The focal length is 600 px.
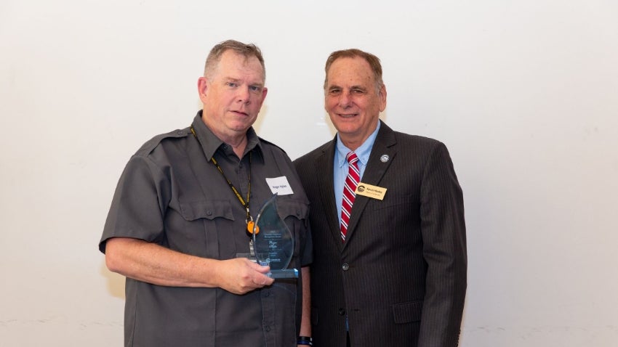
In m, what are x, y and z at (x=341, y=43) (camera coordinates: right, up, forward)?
(0.17, 0.70, 3.23)

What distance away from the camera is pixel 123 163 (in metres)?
3.29

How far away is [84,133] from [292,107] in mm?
1144

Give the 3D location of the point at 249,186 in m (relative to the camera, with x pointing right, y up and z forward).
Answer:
(-0.24, -0.05, 2.36)

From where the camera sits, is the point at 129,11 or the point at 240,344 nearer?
the point at 240,344

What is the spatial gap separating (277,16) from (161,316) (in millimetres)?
1803

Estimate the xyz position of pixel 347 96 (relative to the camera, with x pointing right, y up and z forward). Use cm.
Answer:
(17, 35, 268)

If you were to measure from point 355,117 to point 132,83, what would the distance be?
4.42ft

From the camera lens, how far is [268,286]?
225 cm

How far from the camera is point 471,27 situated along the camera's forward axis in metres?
3.13

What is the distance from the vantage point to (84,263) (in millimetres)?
3270

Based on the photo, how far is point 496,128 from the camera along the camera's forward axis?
312cm

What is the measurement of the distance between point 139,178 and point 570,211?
215 centimetres

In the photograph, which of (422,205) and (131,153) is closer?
(422,205)

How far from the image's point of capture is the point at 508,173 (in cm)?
311

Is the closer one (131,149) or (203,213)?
(203,213)

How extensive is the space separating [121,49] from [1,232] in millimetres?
1184

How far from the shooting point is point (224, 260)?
6.88 feet

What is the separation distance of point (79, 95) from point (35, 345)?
1.39 m

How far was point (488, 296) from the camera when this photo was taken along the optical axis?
123 inches

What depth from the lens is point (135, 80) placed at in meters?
3.28
